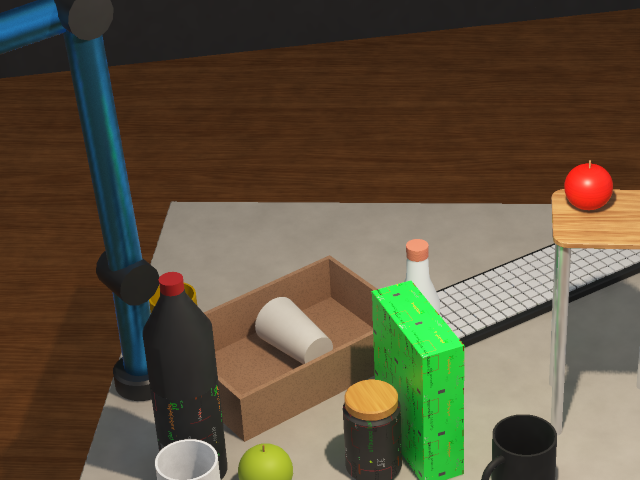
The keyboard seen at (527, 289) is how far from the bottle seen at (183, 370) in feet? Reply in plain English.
The segment joining the bottle seen at (183, 370) and the keyboard seen at (527, 289) has a length of 2.1ft.
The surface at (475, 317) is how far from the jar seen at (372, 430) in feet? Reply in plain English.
The segment joining the jar seen at (372, 430) and the surface at (475, 317) has a length of 1.3ft.
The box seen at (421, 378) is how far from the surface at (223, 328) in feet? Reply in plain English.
The segment joining the surface at (223, 328) and the box seen at (421, 378) has a length of 1.4ft.
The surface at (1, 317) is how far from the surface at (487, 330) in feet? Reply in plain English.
The segment joining the surface at (487, 330) and the surface at (1, 317) has a length of 4.9ft.
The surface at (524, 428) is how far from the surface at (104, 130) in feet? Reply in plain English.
The segment joining the surface at (104, 130) and the surface at (524, 428) has a length of 2.2ft.
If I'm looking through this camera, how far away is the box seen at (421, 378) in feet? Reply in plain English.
The box seen at (421, 378) is at a depth of 6.1ft.
